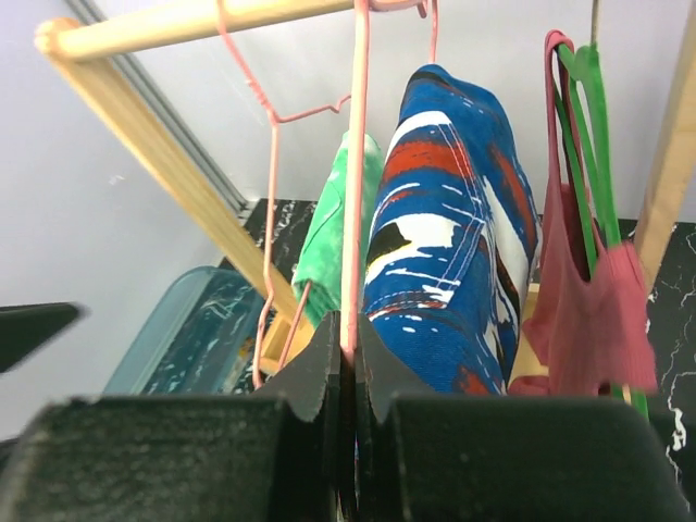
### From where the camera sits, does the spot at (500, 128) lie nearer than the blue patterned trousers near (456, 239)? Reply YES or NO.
NO

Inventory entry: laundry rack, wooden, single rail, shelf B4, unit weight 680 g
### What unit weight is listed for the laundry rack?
The listed unit weight is 680 g.

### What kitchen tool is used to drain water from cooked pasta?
A colander

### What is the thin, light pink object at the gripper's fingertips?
A clothes hanger

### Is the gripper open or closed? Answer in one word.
Closed

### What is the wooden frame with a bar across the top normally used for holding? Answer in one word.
Clothes

